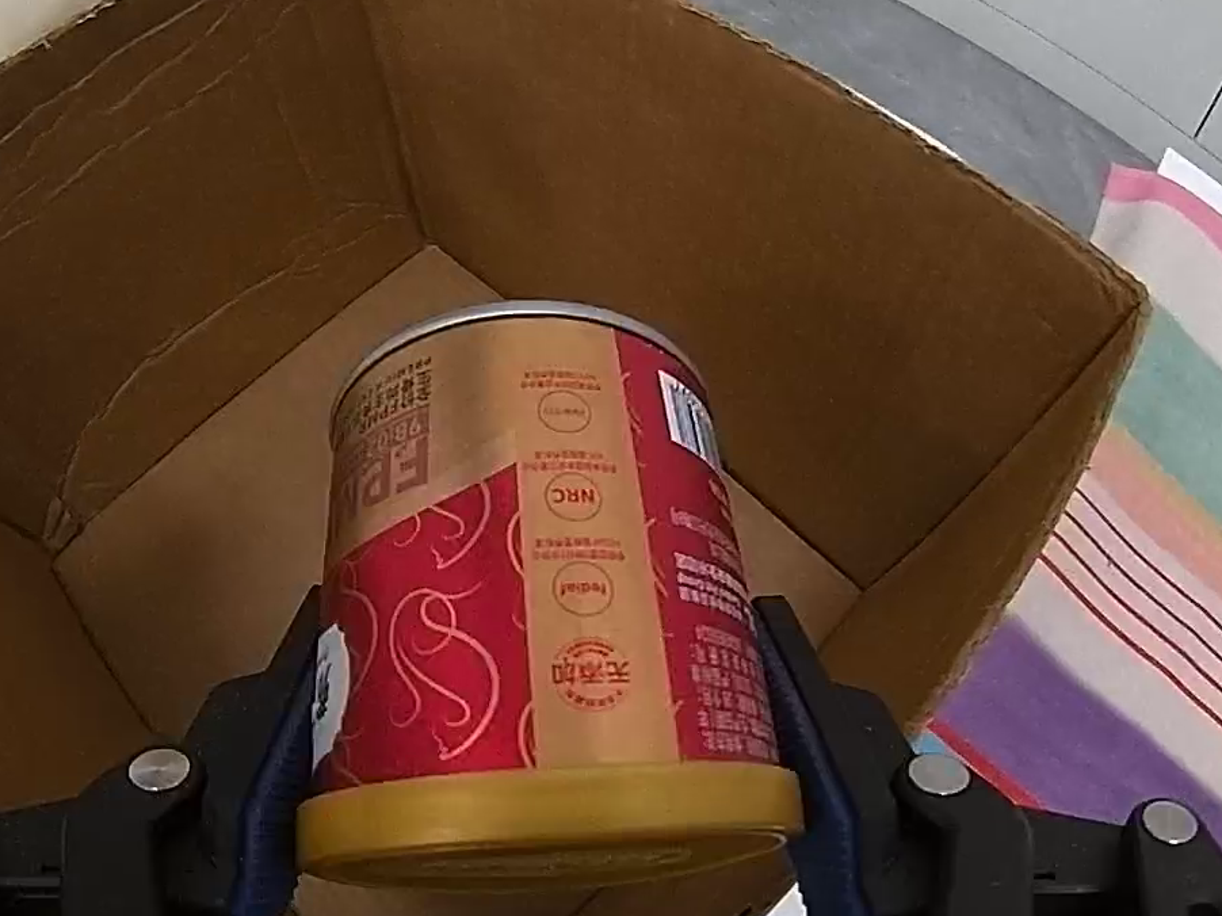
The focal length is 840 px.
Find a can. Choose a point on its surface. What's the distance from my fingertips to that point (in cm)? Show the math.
Where the fingertips would meet: pixel (547, 626), depth ~ 12.9 cm
Can: pixel (538, 663), depth ~ 7.4 cm
Ahead = object depth - fingertip depth = 7.4 - 12.9 = -5.5 cm
Right of the fingertips ~ -0.1 cm
Down from the fingertips ~ -1.2 cm
Distance = sqrt(ahead**2 + right**2 + down**2) = sqrt((-5.5)**2 + (-0.1)**2 + (-1.2)**2) = 5.6 cm
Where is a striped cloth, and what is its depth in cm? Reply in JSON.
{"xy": [1186, 571], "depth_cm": 27.6}
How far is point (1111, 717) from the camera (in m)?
0.25
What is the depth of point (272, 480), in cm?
37.5
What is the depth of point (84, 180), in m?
0.27
